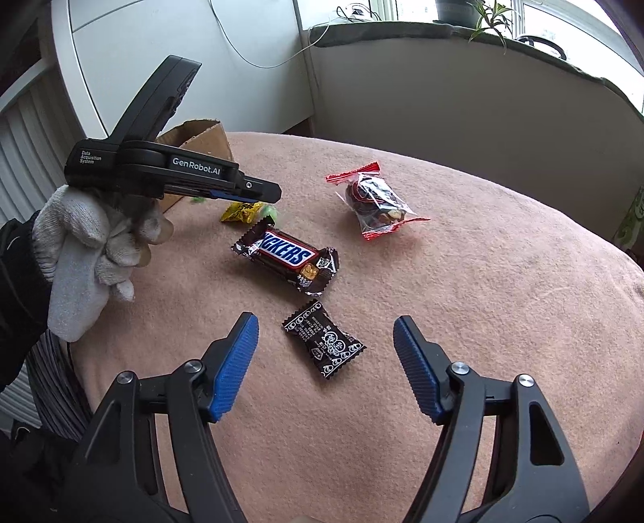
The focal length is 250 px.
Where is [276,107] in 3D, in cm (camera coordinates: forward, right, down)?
(62.4, -13.7, -42.9)

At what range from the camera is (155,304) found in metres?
0.175

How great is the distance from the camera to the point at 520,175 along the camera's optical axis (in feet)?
1.600

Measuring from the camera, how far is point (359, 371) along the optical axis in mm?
127

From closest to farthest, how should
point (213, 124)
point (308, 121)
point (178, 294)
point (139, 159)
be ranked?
point (139, 159)
point (178, 294)
point (213, 124)
point (308, 121)

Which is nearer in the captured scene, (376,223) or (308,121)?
(376,223)

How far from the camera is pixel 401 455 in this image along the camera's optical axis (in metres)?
0.091

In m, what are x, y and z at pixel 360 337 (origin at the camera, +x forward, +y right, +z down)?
(0.141, 0.022, 0.049)

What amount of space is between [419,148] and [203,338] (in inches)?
27.98

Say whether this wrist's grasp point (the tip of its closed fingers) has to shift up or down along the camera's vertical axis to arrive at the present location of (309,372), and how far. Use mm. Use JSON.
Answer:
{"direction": "down", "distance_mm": 31}

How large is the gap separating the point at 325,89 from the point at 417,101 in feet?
0.987

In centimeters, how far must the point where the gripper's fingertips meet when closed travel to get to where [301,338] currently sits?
2.1

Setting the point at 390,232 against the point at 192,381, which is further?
the point at 390,232

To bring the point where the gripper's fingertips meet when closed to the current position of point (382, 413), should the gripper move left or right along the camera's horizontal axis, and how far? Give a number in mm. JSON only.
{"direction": "right", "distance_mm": 30}

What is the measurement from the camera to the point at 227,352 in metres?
0.080

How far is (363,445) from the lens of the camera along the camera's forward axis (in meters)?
0.099

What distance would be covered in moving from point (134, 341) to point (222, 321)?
0.090 metres

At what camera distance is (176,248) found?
217 millimetres

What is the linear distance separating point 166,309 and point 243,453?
0.128 meters

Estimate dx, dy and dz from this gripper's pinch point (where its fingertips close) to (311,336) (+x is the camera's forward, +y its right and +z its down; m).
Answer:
(0.009, -0.008, 0.010)

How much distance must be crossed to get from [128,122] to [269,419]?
19.7cm

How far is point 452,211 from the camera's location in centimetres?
19.7

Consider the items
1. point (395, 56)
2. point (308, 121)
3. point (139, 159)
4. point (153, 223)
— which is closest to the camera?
point (139, 159)

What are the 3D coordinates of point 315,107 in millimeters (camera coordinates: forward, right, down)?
(739, -26, -502)

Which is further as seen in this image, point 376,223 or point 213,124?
point 213,124

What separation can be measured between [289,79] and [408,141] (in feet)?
1.321

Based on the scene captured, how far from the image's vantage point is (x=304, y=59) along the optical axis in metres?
0.603
